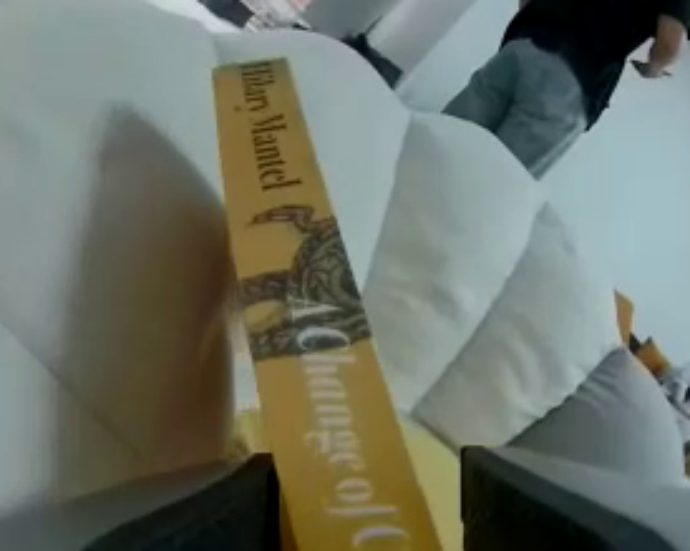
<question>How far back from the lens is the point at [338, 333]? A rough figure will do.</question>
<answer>0.1 meters</answer>
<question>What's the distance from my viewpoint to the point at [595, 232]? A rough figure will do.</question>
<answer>2.4 meters</answer>
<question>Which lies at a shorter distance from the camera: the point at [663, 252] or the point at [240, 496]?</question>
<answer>The point at [240, 496]</answer>
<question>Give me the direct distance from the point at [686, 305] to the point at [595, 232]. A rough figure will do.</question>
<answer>1.2 meters</answer>
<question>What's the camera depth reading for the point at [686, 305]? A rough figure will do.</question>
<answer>2.5 meters</answer>
